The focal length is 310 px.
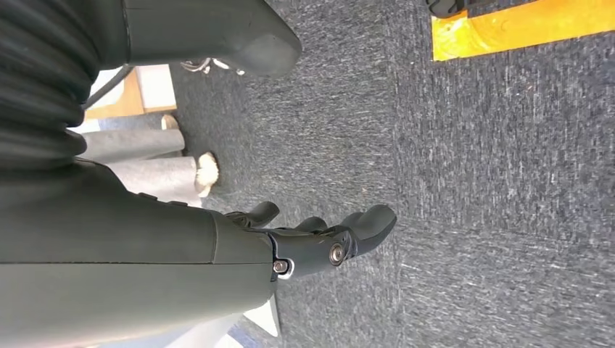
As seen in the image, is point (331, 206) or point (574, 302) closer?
point (574, 302)

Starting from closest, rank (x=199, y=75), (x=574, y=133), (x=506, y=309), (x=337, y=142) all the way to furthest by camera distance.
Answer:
(x=574, y=133)
(x=506, y=309)
(x=337, y=142)
(x=199, y=75)

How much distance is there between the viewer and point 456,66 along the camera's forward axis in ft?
1.725

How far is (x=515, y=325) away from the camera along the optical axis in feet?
1.865

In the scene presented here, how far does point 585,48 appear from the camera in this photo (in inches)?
16.22

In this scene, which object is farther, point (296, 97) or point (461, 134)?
point (296, 97)

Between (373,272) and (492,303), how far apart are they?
0.879ft

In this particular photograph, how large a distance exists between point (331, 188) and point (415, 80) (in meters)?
0.340

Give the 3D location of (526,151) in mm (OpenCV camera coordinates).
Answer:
(347, -43, 487)

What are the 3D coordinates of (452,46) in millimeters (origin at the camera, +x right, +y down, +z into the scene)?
(246, -222, 520)

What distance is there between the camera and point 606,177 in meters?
0.431

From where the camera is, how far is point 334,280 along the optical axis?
89.7 cm

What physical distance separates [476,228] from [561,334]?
0.212 meters

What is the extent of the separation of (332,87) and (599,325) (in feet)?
2.092

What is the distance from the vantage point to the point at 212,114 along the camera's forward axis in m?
1.140

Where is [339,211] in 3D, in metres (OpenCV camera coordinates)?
(0.085, 0.086, 0.812)

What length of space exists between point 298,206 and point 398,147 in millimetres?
383

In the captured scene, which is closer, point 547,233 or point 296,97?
point 547,233

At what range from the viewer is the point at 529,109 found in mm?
471

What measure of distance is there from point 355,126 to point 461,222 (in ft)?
0.975

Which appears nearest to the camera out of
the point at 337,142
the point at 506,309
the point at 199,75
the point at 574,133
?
the point at 574,133

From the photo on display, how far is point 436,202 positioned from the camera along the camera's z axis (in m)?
0.617

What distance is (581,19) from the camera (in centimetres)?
40.8
